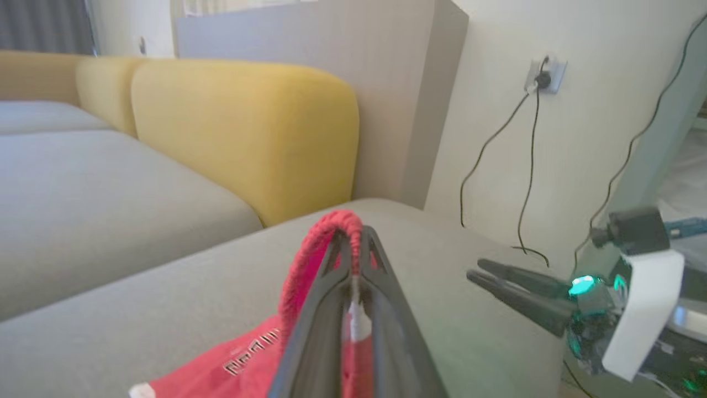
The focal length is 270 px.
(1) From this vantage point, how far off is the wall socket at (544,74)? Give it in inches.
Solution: 27.7 in.
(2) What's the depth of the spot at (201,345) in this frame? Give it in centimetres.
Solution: 27.7 cm.
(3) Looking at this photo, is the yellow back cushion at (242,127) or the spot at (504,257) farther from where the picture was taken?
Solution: The yellow back cushion at (242,127).
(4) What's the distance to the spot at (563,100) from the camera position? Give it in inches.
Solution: 27.4 in.
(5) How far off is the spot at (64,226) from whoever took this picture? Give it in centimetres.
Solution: 48.1 cm.
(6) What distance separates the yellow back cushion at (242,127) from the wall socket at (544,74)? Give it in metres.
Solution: 0.824 m.
